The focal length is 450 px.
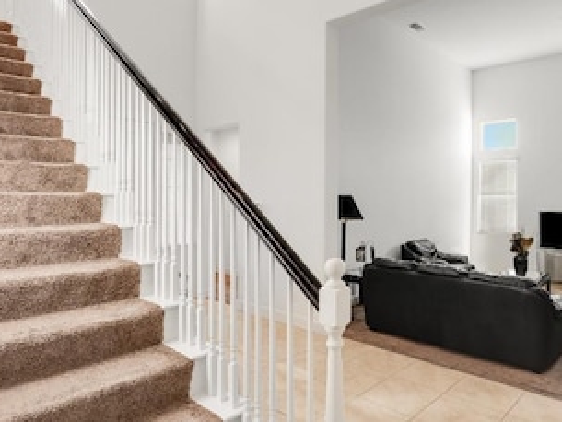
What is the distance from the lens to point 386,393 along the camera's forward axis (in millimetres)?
3267

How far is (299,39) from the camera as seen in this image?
4.83m

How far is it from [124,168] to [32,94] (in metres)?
1.67

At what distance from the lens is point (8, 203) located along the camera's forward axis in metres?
2.72

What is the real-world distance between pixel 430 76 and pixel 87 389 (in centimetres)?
720

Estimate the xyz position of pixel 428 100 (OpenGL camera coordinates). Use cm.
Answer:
(263, 194, -750)

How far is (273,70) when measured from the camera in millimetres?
5156

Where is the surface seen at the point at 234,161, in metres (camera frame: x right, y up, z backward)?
(-0.57, 0.70, -6.32)

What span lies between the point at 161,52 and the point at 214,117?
1105 millimetres

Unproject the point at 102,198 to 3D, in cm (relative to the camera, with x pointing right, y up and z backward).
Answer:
(-110, 9, -304)

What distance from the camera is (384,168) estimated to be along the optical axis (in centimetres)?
680

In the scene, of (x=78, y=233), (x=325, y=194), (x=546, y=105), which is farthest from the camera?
(x=546, y=105)

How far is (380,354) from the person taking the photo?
4.05 m

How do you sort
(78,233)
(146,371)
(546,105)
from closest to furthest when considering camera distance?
(146,371)
(78,233)
(546,105)

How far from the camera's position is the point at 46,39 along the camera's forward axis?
4066 millimetres

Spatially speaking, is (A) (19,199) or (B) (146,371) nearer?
(B) (146,371)

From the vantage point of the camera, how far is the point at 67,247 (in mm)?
2648

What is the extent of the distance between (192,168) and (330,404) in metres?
1.41

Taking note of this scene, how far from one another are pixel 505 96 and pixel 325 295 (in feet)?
26.6

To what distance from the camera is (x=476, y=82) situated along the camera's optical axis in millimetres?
8437

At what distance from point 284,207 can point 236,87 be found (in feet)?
5.71

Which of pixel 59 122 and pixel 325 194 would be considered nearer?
pixel 59 122

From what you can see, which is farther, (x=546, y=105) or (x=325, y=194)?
(x=546, y=105)
